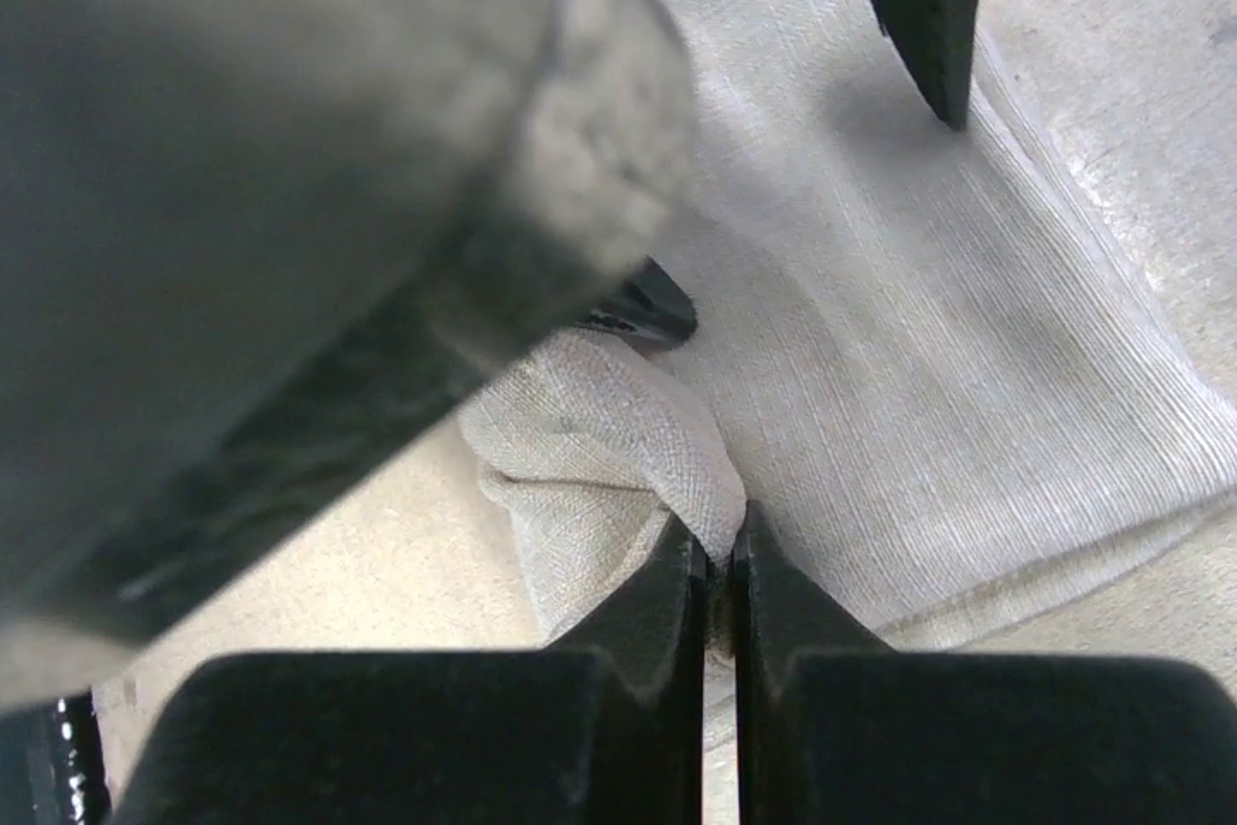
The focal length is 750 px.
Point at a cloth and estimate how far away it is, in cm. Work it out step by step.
Position in the image: (978, 437)
Edge pixels: (518, 548), (1069, 176)
Size in pixels = √((1069 − 518)² + (548 − 176)²) = 665 px
Actual size ≈ 14.2 cm
Distance from the camera = focal length × actual size ÷ size in pixels = 750 × 14.2 ÷ 665 = 16.0 cm
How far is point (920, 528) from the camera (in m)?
0.148
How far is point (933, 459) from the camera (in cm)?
15.0
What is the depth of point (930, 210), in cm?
16.0
